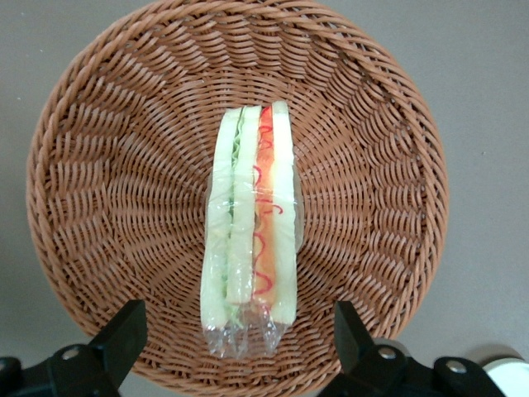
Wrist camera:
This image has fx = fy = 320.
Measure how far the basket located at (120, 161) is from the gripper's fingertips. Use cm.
16.6
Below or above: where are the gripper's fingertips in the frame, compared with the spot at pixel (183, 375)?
above
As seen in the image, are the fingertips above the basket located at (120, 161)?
no
